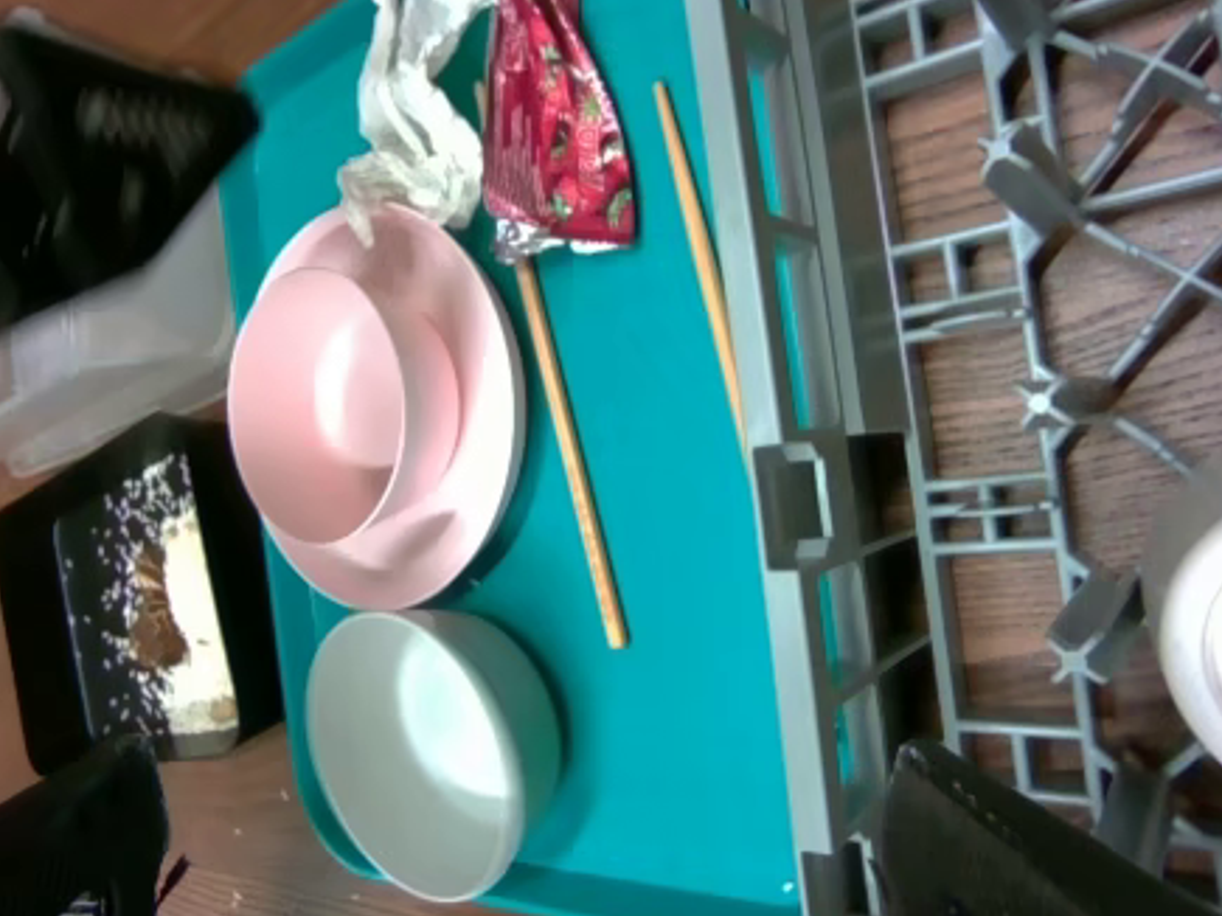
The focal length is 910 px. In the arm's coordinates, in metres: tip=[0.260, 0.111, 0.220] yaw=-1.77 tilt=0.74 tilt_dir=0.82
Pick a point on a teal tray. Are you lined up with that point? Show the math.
Teal tray: at (655, 861)
Spot straight below the gripper: (973, 538)
Error right in the picture: about -0.110 m
Error up in the picture: about -0.141 m
Picture right, in the arm's axes = (cos(yaw), sin(yaw)) = (cos(-1.77), sin(-1.77)) = (-0.198, -0.980)
Picture up, in the arm's axes = (-sin(yaw), cos(yaw)) = (0.980, -0.198)
Move = error right * picture right + error up * picture up = -0.110 * (-0.198, -0.980) + (-0.141) * (0.980, -0.198) = (-0.116, 0.136) m
Target = tip + move = (0.260, 0.111) + (-0.116, 0.136) = (0.144, 0.247) m
Distance to move = sqrt((-0.116)^2 + 0.136^2) = 0.179 m
Lined up (within 0.02 m)? 0.179 >= 0.02, so no
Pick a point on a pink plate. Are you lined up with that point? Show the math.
Pink plate: at (389, 568)
Spot straight below the gripper: (973, 538)
Error right in the picture: about -0.246 m
Error up in the picture: about -0.040 m
Picture right, in the arm's axes = (cos(yaw), sin(yaw)) = (cos(-1.77), sin(-1.77)) = (-0.198, -0.980)
Picture up, in the arm's axes = (-sin(yaw), cos(yaw)) = (0.980, -0.198)
Move = error right * picture right + error up * picture up = -0.246 * (-0.198, -0.980) + (-0.040) * (0.980, -0.198) = (0.010, 0.249) m
Target = tip + move = (0.260, 0.111) + (0.010, 0.249) = (0.270, 0.360) m
Distance to move = sqrt(0.010^2 + 0.249^2) = 0.249 m
Lined up (within 0.02 m)? 0.249 >= 0.02, so no
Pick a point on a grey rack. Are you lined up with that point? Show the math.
Grey rack: at (793, 26)
Spot straight below the gripper: (973, 538)
Error right in the picture: about -0.041 m
Error up in the picture: about 0.141 m
Picture right, in the arm's axes = (cos(yaw), sin(yaw)) = (cos(-1.77), sin(-1.77)) = (-0.198, -0.980)
Picture up, in the arm's axes = (-sin(yaw), cos(yaw)) = (0.980, -0.198)
Move = error right * picture right + error up * picture up = -0.041 * (-0.198, -0.980) + 0.141 * (0.980, -0.198) = (0.146, 0.012) m
Target = tip + move = (0.260, 0.111) + (0.146, 0.012) = (0.406, 0.123) m
Distance to move = sqrt(0.146^2 + 0.012^2) = 0.146 m
Lined up (within 0.02 m)? 0.146 >= 0.02, so no
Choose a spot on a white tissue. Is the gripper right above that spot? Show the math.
White tissue: at (419, 172)
Spot straight below the gripper: (973, 538)
Error right in the picture: about -0.216 m
Error up in the picture: about 0.133 m
Picture right, in the arm's axes = (cos(yaw), sin(yaw)) = (cos(-1.77), sin(-1.77)) = (-0.198, -0.980)
Picture up, in the arm's axes = (-sin(yaw), cos(yaw)) = (0.980, -0.198)
Move = error right * picture right + error up * picture up = -0.216 * (-0.198, -0.980) + 0.133 * (0.980, -0.198) = (0.173, 0.185) m
Target = tip + move = (0.260, 0.111) + (0.173, 0.185) = (0.433, 0.296) m
Distance to move = sqrt(0.173^2 + 0.185^2) = 0.253 m
Lined up (within 0.02 m)? 0.253 >= 0.02, so no
